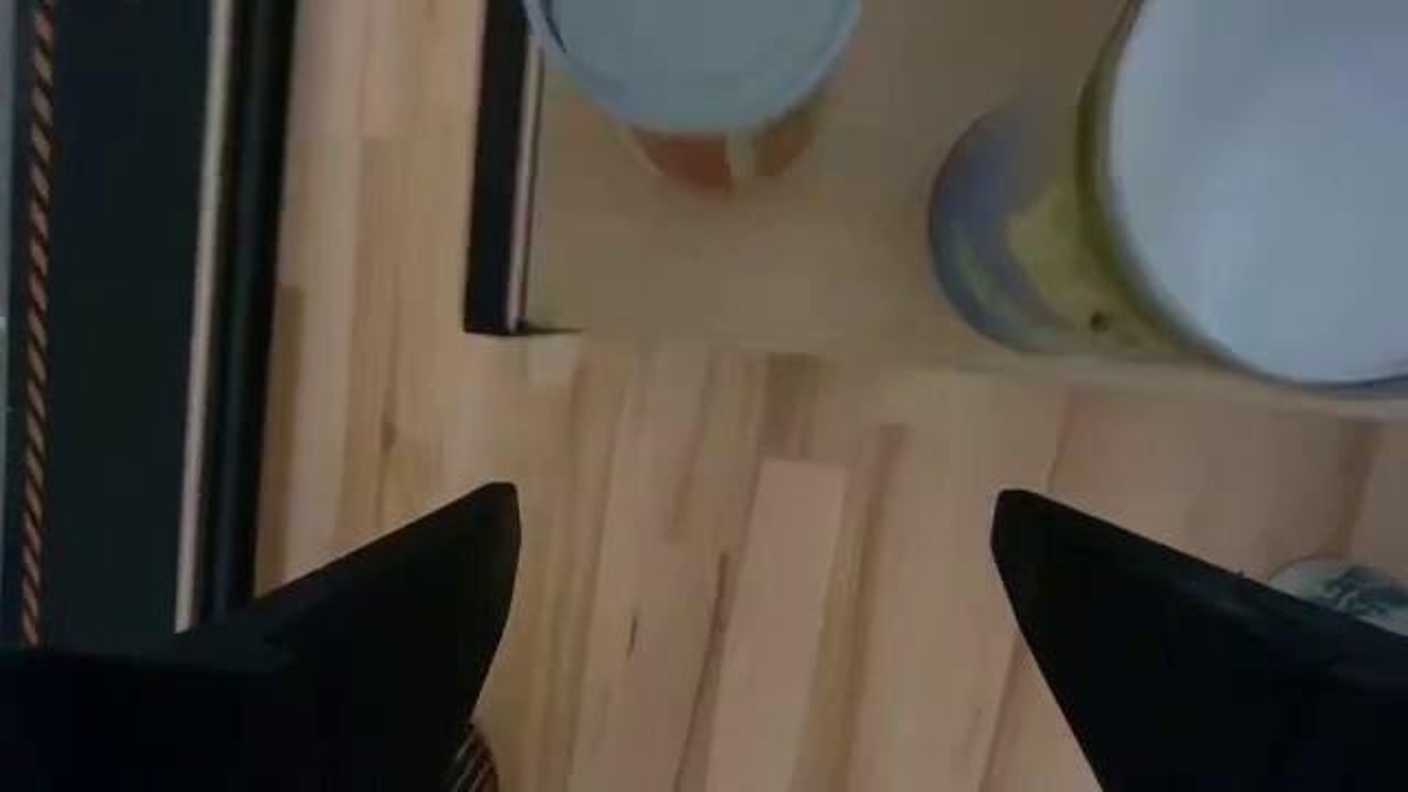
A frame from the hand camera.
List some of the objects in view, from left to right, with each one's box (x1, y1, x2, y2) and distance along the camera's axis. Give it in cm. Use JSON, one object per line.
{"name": "black case", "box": [0, 0, 295, 649], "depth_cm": 34.4}
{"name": "wooden shelf board", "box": [526, 0, 1408, 416], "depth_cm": 19.1}
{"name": "blue and white ceramic object", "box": [1269, 559, 1408, 636], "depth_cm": 29.8}

